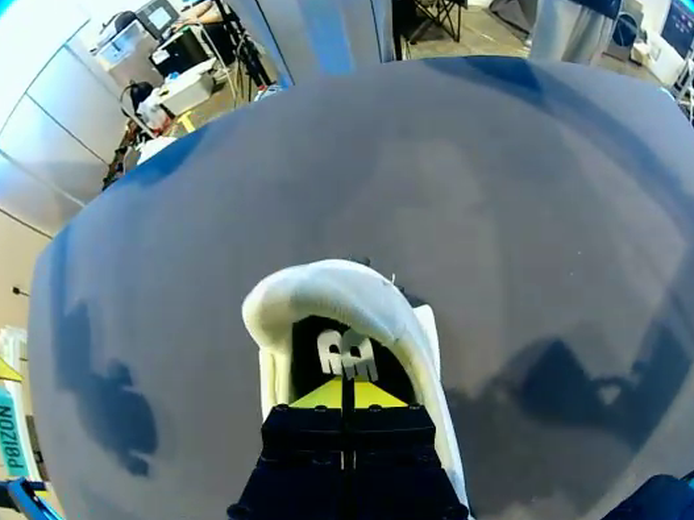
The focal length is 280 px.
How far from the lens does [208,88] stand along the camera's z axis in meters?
1.663

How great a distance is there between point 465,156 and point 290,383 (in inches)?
8.67

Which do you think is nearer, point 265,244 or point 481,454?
point 481,454

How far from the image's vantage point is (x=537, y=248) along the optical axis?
17.8cm

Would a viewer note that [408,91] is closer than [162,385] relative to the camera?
No

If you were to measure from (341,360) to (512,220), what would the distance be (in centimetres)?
17.5

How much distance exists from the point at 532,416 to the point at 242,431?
0.710 feet

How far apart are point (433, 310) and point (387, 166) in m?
0.124

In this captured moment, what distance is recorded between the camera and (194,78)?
1513 mm

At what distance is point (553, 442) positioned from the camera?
127 millimetres

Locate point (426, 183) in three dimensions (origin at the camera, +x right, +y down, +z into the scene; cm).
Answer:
(6.4, -6.2, 21.3)

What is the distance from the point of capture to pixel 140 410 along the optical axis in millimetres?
197

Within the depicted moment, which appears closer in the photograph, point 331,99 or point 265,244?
point 265,244

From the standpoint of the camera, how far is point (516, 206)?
0.192m

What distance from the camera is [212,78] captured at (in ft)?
5.563

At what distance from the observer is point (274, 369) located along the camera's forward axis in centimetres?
10.0

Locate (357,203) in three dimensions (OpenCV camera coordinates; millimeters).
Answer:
(8, -45, 219)
